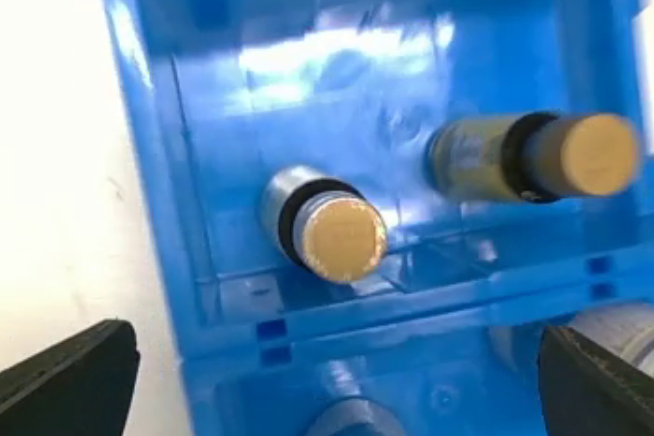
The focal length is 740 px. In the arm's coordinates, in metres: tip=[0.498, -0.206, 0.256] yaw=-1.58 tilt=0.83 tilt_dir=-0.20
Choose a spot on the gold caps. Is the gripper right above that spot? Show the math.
Gold caps: at (342, 236)
Going straight down, the gripper lands at: (259, 256)
Gap right in the image ≈ 0.017 m
Gap up in the image ≈ 0.017 m
Image right, in the arm's axes = (cos(yaw), sin(yaw)) = (cos(-1.58), sin(-1.58)) = (-0.009, -1.000)
Image up, in the arm's axes = (-sin(yaw), cos(yaw)) = (1.000, -0.009)
Move = gap right × image right + gap up × image up = 0.017 × (-0.009, -1.000) + 0.017 × (1.000, -0.009) = (0.017, -0.017) m
Target = tip + move = (0.498, -0.206) + (0.017, -0.017) = (0.515, -0.223) m
Length of the move = √(0.017² + (-0.017)²) = 0.024 m
Lined up (within 0.02 m)? 0.024 ≥ 0.02, so no
